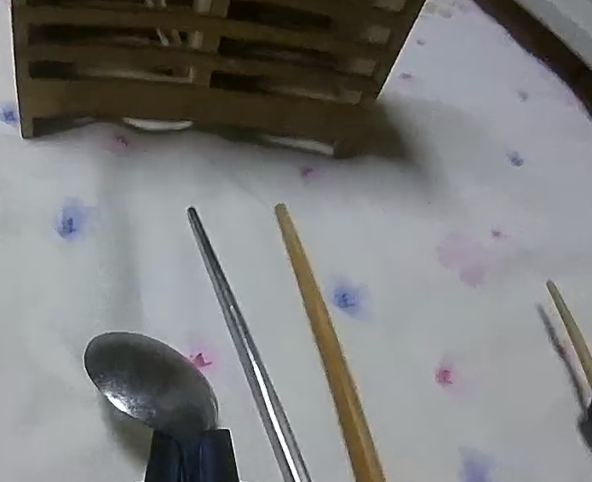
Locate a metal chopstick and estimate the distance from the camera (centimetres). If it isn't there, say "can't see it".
[251, 361], 16.0 cm
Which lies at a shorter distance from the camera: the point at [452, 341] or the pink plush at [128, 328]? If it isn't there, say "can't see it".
can't see it
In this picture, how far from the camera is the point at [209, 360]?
About 15.6 cm.
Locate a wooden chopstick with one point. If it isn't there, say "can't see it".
[341, 403]
